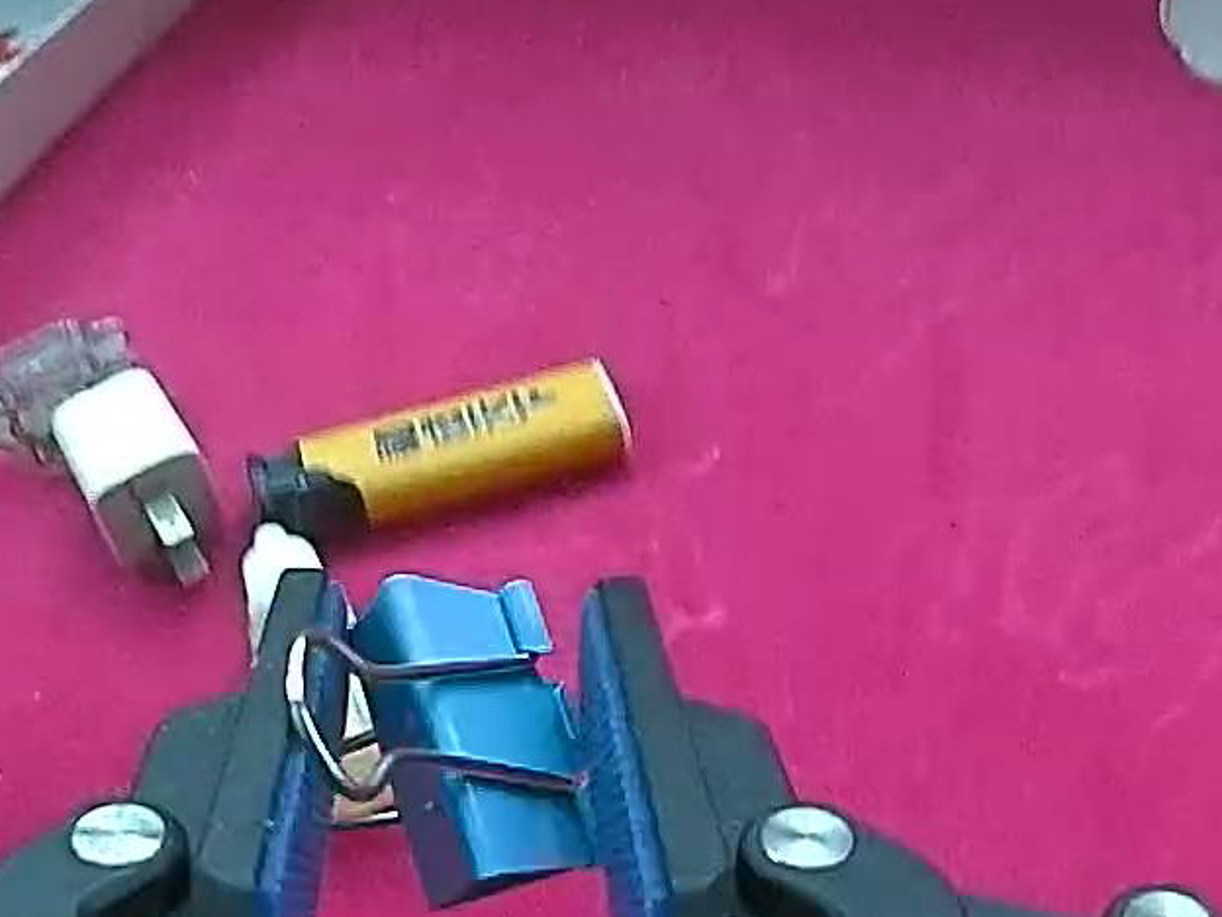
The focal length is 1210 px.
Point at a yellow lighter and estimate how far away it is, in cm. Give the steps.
Pixel: (531, 432)
Endpoints: (255, 504), (621, 408)
Size in pixels = √((621 - 255)² + (504 - 408)²) = 378 px
Actual size ≈ 7.8 cm
Distance from the camera = focal length · actual size / size in pixels = 1210 · 7.8 / 378 = 25.0 cm
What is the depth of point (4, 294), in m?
0.328
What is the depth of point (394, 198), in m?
0.338
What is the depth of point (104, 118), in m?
0.396
